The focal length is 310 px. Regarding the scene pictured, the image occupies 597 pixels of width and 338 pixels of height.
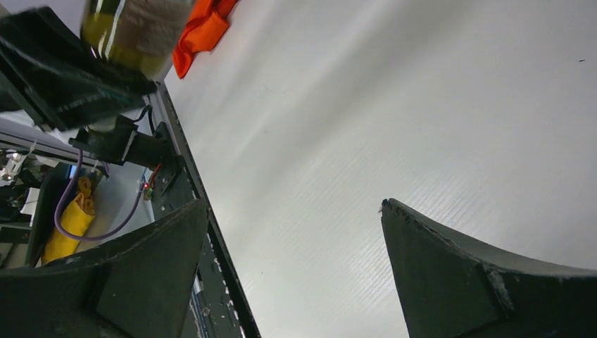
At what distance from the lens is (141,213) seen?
0.619 meters

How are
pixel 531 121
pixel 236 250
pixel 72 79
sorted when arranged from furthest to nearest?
pixel 236 250 → pixel 72 79 → pixel 531 121

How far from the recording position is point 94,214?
32.72 inches

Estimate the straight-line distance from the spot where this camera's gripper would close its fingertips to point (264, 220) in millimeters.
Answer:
227

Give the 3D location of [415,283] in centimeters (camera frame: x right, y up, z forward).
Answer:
(4.2, -4.0, 10.8)

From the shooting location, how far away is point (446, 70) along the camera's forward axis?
10.46 inches

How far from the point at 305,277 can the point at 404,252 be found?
20.1cm

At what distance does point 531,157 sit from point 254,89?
0.371 m

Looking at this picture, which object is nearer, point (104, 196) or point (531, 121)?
point (531, 121)

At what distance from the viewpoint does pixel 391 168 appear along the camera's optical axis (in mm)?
274

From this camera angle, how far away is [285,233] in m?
0.338

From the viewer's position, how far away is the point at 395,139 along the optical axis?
0.280 m

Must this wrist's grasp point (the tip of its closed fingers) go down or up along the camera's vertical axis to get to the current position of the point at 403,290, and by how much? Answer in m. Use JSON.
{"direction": "down", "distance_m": 0.031}

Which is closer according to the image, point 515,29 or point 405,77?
point 515,29

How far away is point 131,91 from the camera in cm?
29.9

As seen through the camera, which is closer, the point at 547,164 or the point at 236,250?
the point at 547,164

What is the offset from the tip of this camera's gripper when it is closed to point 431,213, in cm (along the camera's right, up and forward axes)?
(10.7, -1.7, 8.9)

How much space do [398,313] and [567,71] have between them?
208 millimetres

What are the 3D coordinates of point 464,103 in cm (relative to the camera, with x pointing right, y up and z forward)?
(13.7, 5.5, 24.6)

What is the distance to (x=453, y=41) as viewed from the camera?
269mm

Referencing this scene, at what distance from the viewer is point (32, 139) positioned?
79.3 cm

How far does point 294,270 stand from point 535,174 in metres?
0.221

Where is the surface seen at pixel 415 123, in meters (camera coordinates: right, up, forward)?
(0.105, 0.042, 0.271)

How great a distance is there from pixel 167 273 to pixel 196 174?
17.32 inches

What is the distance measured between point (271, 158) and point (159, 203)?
294 millimetres

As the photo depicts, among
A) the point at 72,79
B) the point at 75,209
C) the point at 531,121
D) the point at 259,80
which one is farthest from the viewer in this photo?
the point at 75,209

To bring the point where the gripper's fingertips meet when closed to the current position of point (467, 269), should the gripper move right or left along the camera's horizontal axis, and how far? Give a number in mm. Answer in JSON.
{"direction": "right", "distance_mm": 44}
